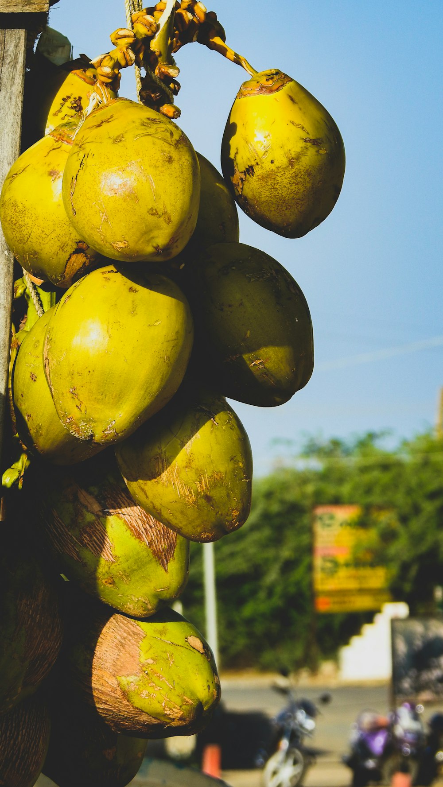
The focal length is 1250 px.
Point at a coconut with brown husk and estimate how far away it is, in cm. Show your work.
Location: (109, 537)
Opposite edges: (42, 467), (168, 600)
Apparent size = √((168 − 42)² + (600 − 467)²) = 183 px
Physical size ≈ 24.3 cm
Distance from the camera = focal length × physical size / apparent size = 1250 × 24.3 / 183 = 166.0 cm
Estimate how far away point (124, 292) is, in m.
1.511
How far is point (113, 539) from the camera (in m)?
1.657
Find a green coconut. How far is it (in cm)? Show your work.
Location: (115, 352)
Opposite edges: (81, 437), (149, 273)
Apparent size = √((149 − 81)² + (437 − 273)²) = 178 px
Physical size ≈ 21.4 cm
Distance from the camera = focal length × physical size / apparent size = 1250 × 21.4 / 178 = 150.3 cm
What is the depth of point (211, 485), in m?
1.554
